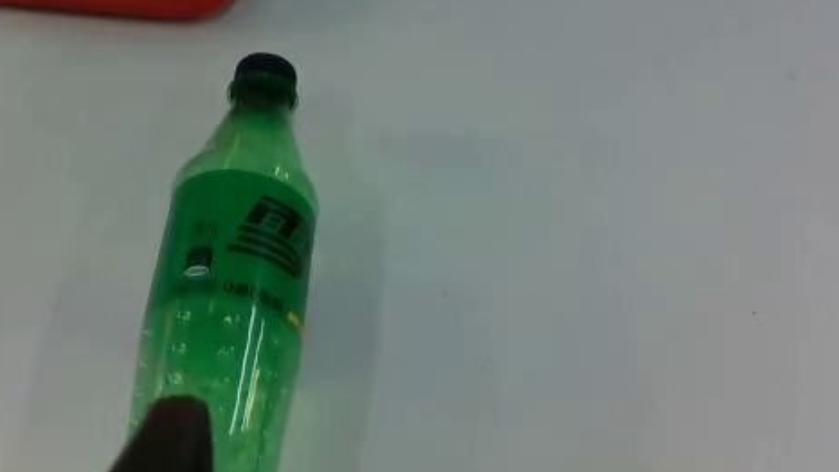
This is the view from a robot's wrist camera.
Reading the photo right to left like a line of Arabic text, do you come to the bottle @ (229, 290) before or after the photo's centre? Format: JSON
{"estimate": "after"}

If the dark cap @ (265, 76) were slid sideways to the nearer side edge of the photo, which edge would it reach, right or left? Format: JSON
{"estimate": "left"}

